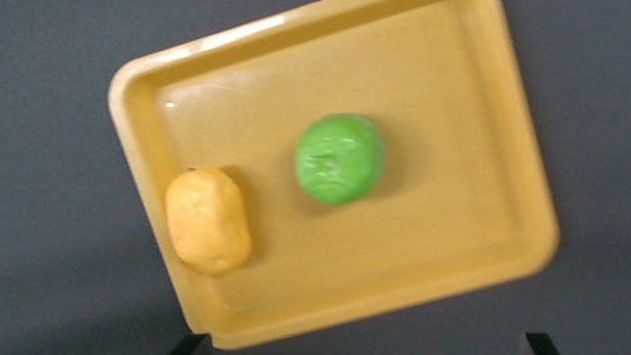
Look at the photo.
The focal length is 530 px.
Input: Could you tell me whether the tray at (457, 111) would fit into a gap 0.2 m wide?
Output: No.
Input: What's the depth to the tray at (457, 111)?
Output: That's 44.6 cm.
